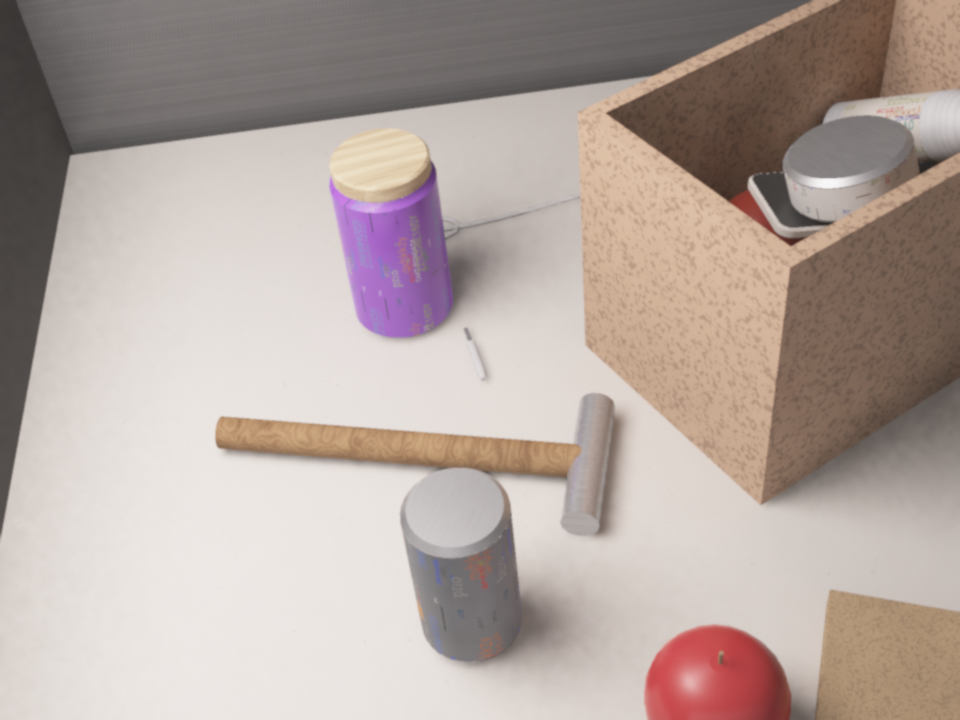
- the jar @ <391, 232> further than 49 cm from cam
Reply YES or NO.
- YES.
- Looking at this photo, what's the depth of the can @ <463, 563>? Reply in plain English.
- From the lens, the can @ <463, 563> is about 73.6 cm away.
- Based on this photo, what's the distance between the hammer @ <453, 452> and the can @ <463, 563>? Reply in plain English.
- Between the hammer @ <453, 452> and the can @ <463, 563>, the distance is 18.3 cm.
- Depth of the hammer @ <453, 452> from the viewer? Reply in plain English.
- The hammer @ <453, 452> sits 91.2 cm from the camera.
- For this image, determine the depth of pixel <450, 585>. Reply in plain English.
- From where the picture was taken, pixel <450, 585> is about 75.2 cm away.
- Is pixel <385, 525> nearer the camera than pixel <760, 314> is? Reply YES or NO.
- NO.
- Is pixel <336, 238> located more distant from the camera compared to pixel <633, 375>? Reply YES or NO.
- YES.
- Give me the depth of pixel <366, 105>. Reply in plain English.
- The depth of pixel <366, 105> is 126.1 cm.
